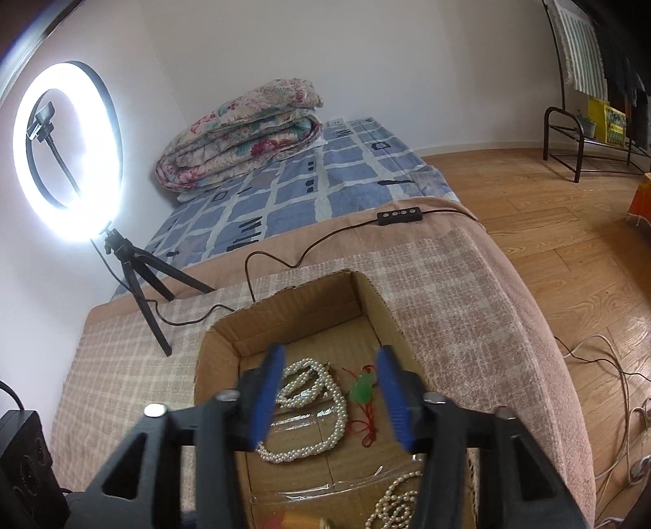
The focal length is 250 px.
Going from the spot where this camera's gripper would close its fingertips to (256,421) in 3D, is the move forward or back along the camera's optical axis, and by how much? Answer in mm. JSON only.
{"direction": "back", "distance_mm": 61}

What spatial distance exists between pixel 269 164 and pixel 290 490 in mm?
994

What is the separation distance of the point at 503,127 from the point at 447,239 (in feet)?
5.164

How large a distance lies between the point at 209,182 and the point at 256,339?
91.7cm

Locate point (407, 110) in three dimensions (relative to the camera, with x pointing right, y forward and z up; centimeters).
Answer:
(44.9, 111.4, 97.2)

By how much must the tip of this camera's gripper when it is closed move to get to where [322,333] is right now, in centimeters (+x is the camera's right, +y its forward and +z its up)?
(-0.6, 13.0, -1.6)

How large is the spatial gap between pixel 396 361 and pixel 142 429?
0.320ft

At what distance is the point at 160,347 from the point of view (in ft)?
1.077

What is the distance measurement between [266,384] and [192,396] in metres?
0.243

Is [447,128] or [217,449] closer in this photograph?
[217,449]

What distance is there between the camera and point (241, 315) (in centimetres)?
23.6

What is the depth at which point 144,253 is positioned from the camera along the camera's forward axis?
29.8 centimetres

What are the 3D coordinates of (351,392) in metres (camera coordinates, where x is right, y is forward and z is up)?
(0.021, 0.205, -0.095)

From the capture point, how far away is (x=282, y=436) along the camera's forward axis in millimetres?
191

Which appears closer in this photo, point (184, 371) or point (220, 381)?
point (220, 381)

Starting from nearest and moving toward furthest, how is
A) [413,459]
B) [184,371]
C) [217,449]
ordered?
[217,449] → [413,459] → [184,371]

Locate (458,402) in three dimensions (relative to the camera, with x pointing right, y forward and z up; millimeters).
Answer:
(107, 168, -97)

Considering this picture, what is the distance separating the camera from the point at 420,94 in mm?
1033

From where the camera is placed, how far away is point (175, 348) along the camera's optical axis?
0.316 metres

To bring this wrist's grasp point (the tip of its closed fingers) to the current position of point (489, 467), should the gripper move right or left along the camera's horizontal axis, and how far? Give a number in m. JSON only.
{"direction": "right", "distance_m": 0.046}

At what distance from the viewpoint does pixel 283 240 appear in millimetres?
416

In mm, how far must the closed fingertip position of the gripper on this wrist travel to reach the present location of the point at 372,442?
105

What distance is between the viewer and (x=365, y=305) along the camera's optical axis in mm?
239

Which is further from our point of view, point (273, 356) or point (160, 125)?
point (160, 125)

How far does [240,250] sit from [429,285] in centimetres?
33.0

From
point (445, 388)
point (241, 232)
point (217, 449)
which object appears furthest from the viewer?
point (241, 232)

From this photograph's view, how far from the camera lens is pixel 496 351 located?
0.591 feet
